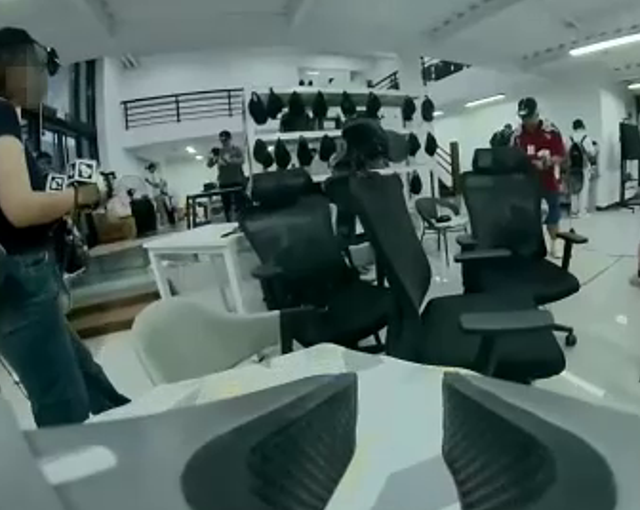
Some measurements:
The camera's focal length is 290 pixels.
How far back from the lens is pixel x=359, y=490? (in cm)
25.9 cm
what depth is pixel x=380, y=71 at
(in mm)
7556 mm
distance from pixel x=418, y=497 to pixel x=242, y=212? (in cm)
146.1 cm
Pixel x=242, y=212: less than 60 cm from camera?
No
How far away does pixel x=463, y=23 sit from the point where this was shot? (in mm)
2532 mm
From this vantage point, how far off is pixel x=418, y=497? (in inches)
9.0 in
